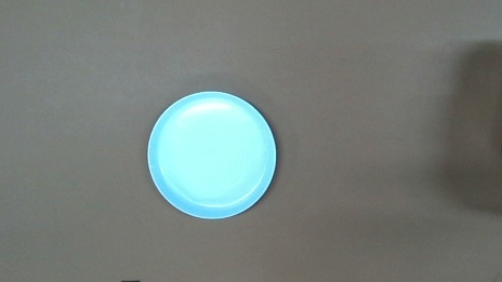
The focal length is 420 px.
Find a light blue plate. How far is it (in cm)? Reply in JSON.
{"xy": [213, 149], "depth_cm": 62.2}
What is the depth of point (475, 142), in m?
0.631
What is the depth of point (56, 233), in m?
0.633
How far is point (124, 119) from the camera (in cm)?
62.2
